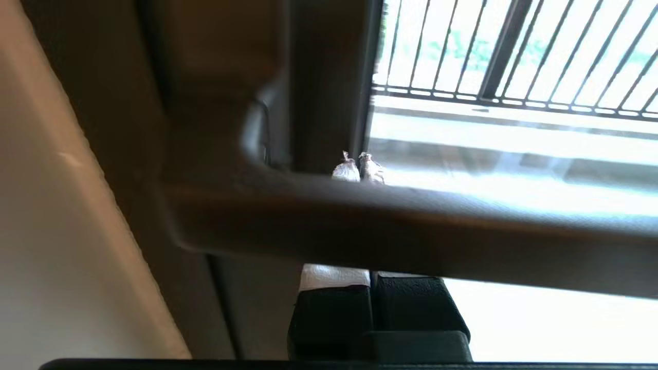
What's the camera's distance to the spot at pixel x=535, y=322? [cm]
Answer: 121.6 cm
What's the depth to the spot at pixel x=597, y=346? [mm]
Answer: 1165 mm
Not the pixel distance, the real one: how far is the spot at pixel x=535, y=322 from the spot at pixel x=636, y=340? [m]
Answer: 0.362 m
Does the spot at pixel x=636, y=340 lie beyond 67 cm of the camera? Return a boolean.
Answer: true
